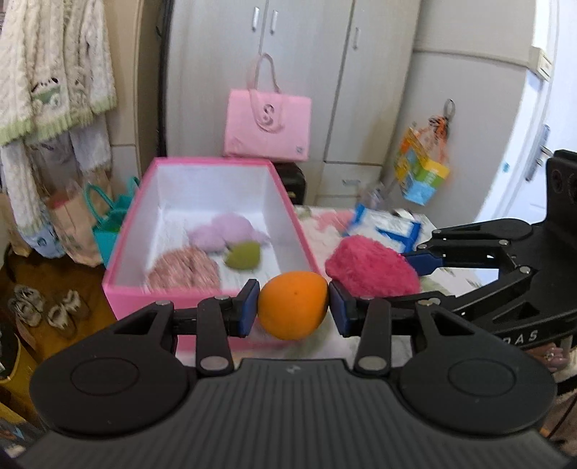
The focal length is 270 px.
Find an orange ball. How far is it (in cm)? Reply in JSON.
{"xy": [293, 302], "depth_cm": 13.1}
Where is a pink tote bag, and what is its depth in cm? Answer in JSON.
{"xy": [269, 126], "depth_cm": 94.5}
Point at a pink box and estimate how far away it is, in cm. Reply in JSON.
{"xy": [181, 194], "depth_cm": 44.7}
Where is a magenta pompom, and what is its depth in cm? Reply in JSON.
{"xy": [369, 269], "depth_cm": 14.5}
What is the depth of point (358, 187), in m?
1.373
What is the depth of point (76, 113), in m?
0.651
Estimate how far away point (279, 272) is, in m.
0.390
